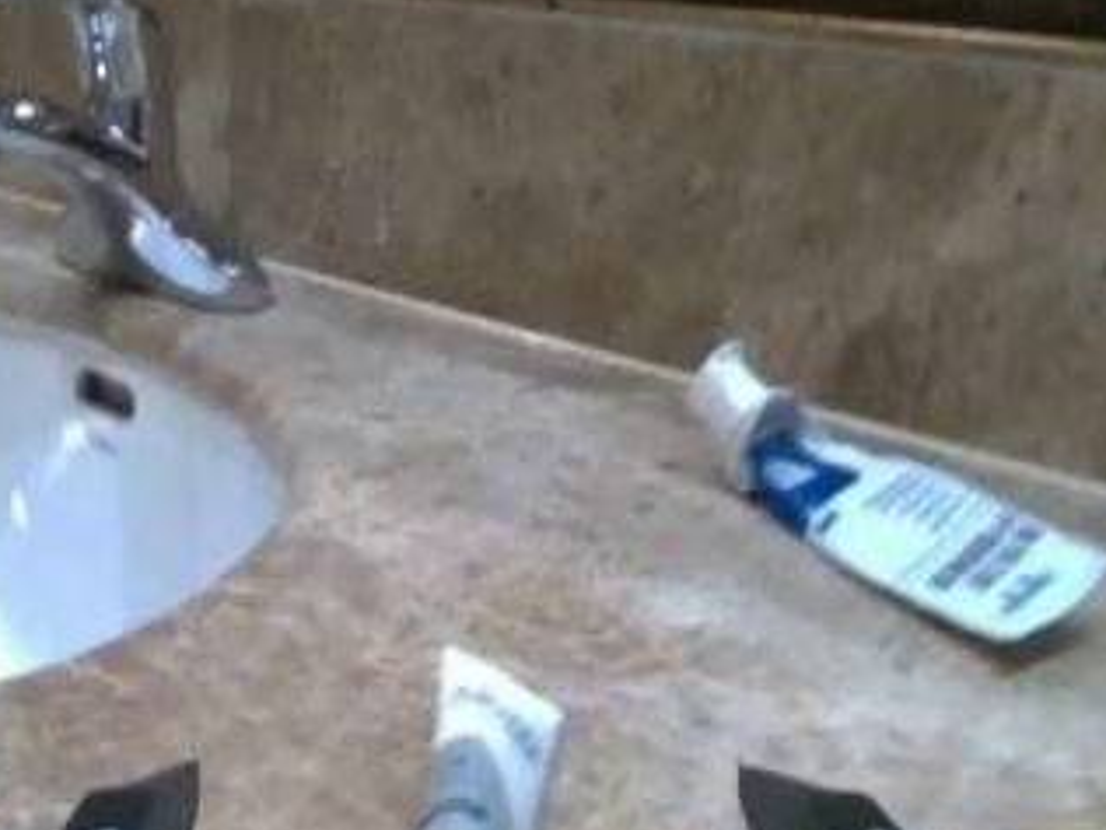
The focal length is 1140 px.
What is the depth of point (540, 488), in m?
0.435
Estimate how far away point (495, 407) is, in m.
0.504
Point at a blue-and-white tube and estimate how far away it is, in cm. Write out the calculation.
Location: (894, 523)
Opposite edges: (694, 404), (1070, 615)
Size in the image = sqrt((1070 - 694)**2 + (615 - 404)**2) = 431 px
Physical size ~ 14.3 cm
Distance = focal length * physical size / size in the image = 1140 * 14.3 / 431 = 37.8 cm
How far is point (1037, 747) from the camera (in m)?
0.310
